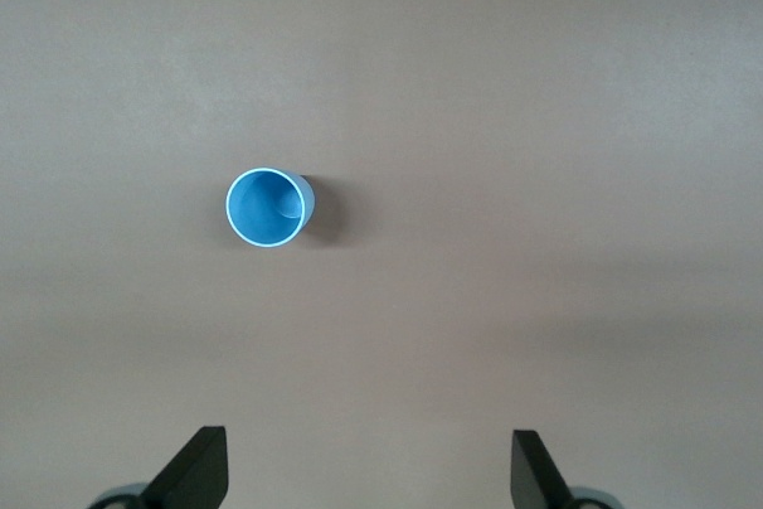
Tool tip moves 80 centimetres along its heading. Still short of the cup afterwards? Write 1 for yes and 0 for no. 0
Say the move that gets the fingers lined up with the cup. A rough figure will do. Don't use digits. fifteen centimetres left, eight centimetres up
